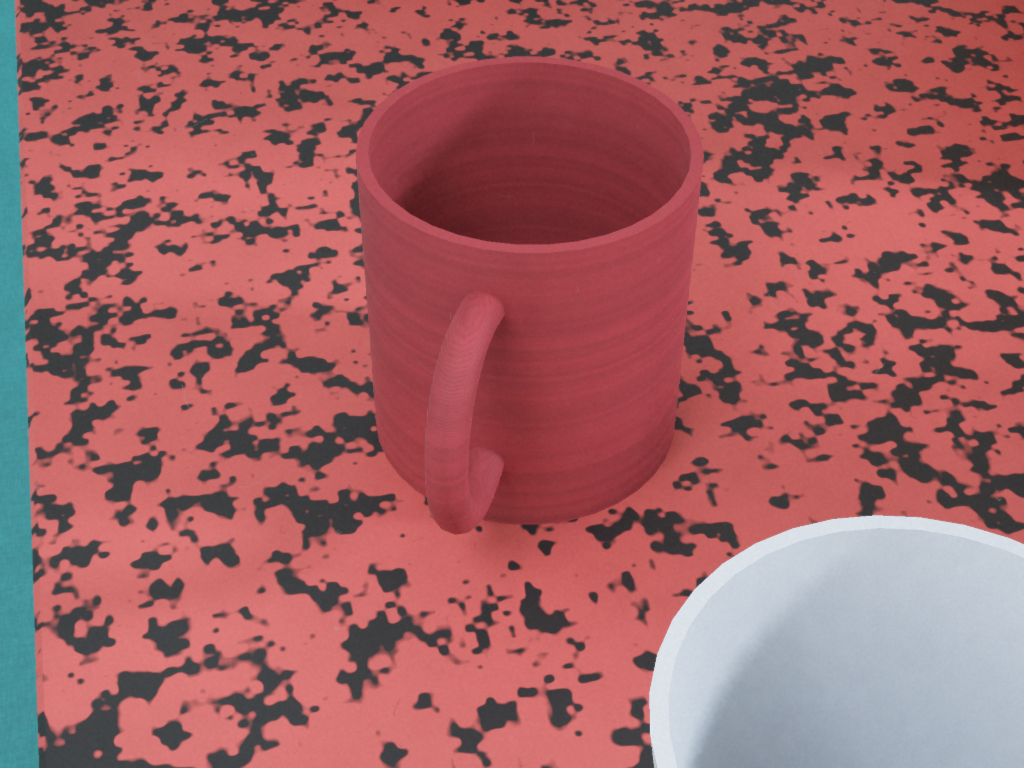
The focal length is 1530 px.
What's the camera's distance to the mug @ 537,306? Approximately 34.8 centimeters.
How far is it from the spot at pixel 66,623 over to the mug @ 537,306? Approximately 14.0 centimeters.
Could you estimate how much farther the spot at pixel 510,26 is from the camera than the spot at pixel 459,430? Approximately 25.5 centimeters.
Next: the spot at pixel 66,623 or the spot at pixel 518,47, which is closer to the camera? The spot at pixel 66,623.
